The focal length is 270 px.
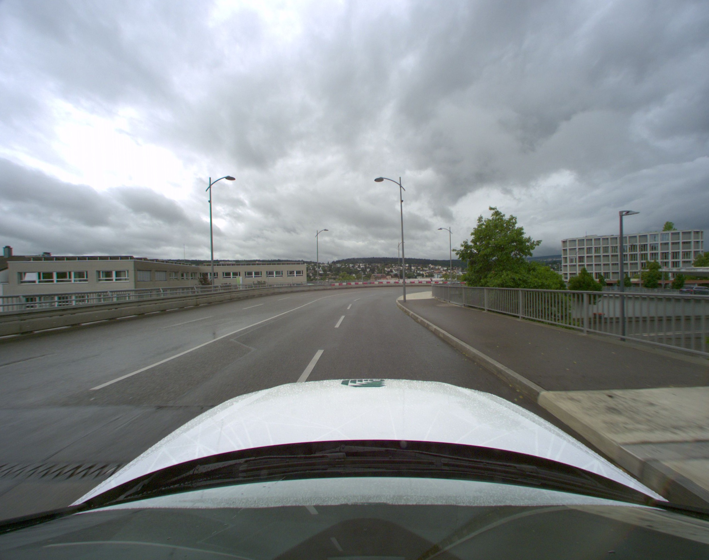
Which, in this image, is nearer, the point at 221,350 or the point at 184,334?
the point at 221,350

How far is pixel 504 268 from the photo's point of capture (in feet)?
47.7

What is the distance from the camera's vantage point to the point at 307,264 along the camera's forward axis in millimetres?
67548

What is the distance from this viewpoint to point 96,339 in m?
7.46

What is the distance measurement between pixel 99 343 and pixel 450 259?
34.9 meters

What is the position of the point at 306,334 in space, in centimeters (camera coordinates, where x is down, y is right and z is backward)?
(161, -154, -766)

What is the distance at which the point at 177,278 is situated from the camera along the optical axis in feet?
170

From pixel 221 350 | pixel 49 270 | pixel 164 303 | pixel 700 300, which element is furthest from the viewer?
pixel 49 270

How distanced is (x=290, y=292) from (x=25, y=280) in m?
37.4

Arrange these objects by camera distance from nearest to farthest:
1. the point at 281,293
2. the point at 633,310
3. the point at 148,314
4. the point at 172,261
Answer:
the point at 148,314 < the point at 281,293 < the point at 633,310 < the point at 172,261

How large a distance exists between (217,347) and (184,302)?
1074 cm

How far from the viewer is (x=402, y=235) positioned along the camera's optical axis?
1834 centimetres

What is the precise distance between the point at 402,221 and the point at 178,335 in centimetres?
1447

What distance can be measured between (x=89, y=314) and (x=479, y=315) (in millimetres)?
14416

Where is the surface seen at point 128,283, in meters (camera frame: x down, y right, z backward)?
(0.78, -32.72, -37.60)

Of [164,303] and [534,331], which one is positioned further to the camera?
[164,303]

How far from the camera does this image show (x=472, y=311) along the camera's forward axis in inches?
436

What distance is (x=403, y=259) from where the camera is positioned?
60.2 feet

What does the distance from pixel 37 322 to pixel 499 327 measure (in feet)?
45.5

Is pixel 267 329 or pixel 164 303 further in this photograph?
pixel 164 303

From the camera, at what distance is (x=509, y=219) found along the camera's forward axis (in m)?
13.2

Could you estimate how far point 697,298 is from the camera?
4045mm

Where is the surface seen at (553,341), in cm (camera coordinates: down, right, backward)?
(130, 405, -555)
